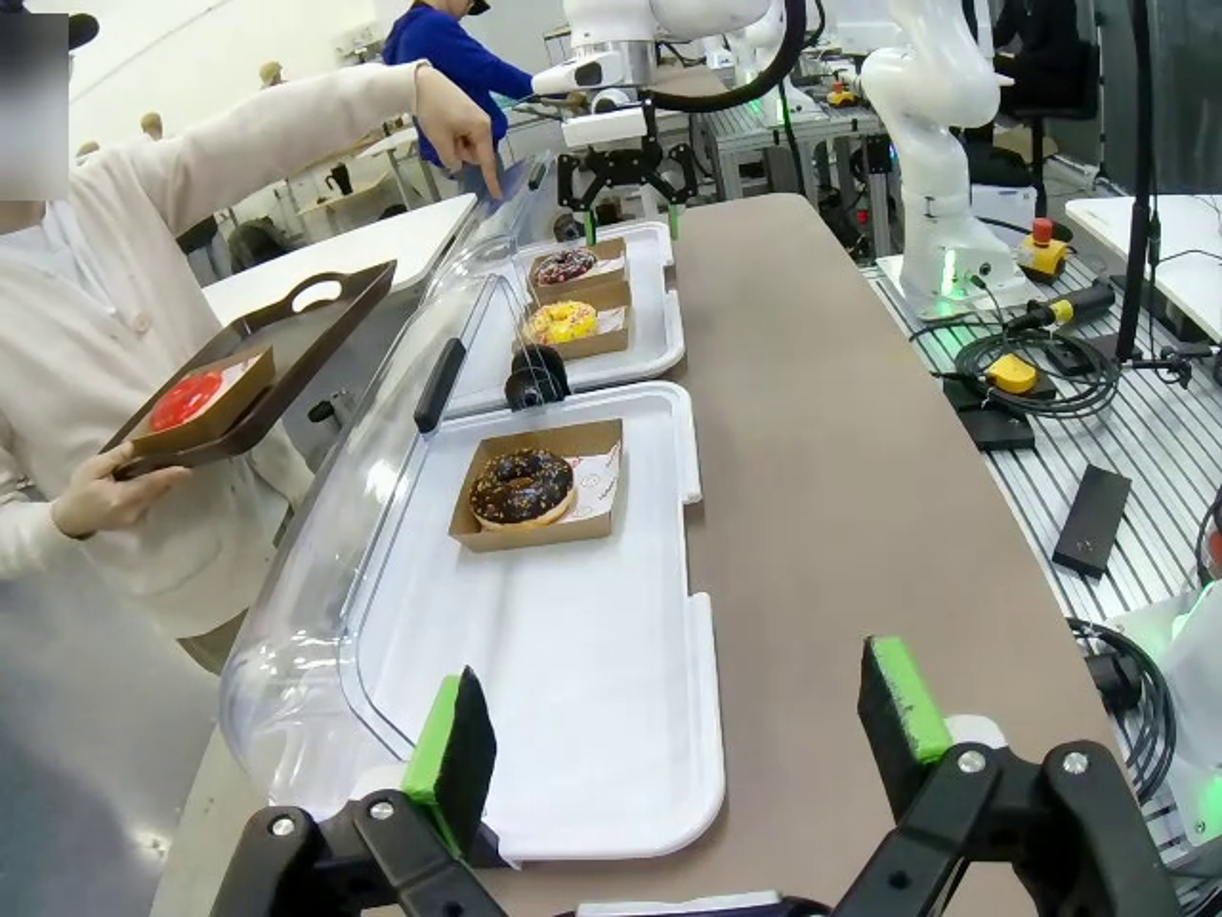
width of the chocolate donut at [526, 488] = 9 cm
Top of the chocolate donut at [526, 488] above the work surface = 3 cm
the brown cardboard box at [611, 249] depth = 101 cm
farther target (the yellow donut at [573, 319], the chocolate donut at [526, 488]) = the yellow donut
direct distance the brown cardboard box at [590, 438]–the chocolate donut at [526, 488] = 9 cm
